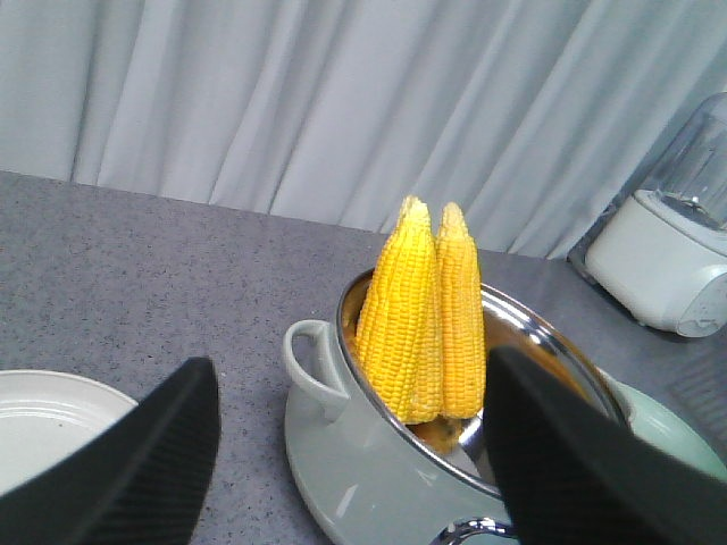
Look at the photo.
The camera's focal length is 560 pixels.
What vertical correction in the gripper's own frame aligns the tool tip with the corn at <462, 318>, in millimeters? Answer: It's 154mm down in the gripper's frame.
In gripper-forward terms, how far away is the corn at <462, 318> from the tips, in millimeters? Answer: About 312mm, forward only.
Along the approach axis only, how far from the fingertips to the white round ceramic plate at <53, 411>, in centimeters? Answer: That'd be 22.1cm.
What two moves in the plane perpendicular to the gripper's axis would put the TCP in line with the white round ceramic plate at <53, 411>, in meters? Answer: Move 0.200m left and 0.173m down.
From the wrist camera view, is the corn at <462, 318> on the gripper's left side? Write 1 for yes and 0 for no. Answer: 0
